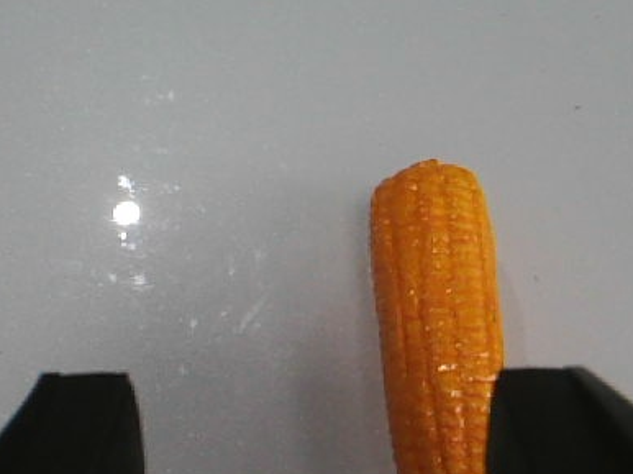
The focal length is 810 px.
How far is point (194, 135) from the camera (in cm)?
35.7
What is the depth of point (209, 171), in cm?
34.7
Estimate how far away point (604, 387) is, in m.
0.103
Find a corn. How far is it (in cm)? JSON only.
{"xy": [438, 330], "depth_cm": 26.3}
